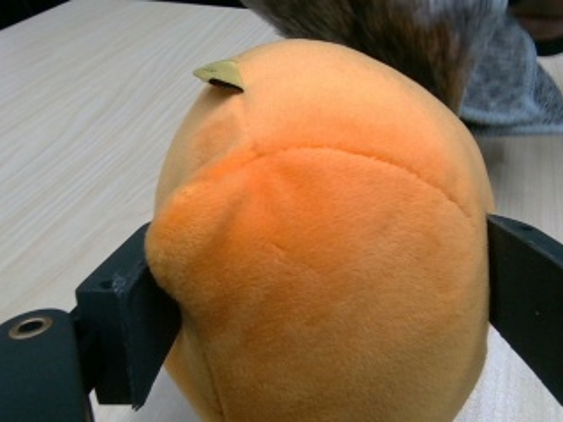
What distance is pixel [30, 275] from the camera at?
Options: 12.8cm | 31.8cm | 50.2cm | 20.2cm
20.2cm
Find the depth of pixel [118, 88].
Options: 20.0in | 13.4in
13.4in
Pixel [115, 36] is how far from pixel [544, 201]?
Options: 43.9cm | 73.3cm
43.9cm
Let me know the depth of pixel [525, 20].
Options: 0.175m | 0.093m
0.175m
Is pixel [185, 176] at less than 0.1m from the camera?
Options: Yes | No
Yes
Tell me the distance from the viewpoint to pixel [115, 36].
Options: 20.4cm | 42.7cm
42.7cm
